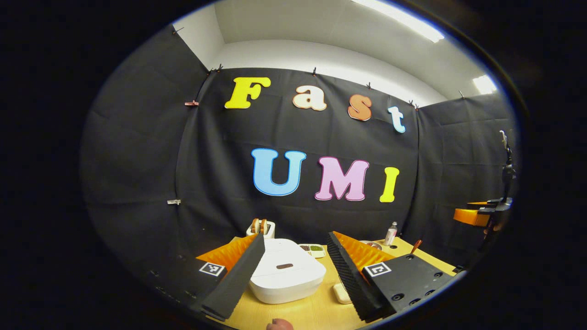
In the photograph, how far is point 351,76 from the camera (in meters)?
0.958

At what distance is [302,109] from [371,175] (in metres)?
0.663

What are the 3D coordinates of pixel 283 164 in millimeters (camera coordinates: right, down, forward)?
(-67, -26, 863)

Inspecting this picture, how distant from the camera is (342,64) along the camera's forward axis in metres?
0.965

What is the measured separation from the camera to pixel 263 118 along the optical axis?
33.70 inches

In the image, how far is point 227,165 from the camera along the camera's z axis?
2.697ft

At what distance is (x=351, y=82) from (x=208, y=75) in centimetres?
116.7

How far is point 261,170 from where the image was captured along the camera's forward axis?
0.846 metres

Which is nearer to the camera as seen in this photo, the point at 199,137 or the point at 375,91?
the point at 199,137

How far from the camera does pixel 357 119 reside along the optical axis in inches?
35.40

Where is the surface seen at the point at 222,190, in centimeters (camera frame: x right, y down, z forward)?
(-44.6, 15.5, 81.1)

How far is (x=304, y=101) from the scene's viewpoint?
35.22 inches

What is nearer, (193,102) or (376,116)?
(193,102)

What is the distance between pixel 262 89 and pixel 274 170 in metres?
0.644

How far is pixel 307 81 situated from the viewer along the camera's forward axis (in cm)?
90.8

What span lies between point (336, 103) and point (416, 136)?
0.762m
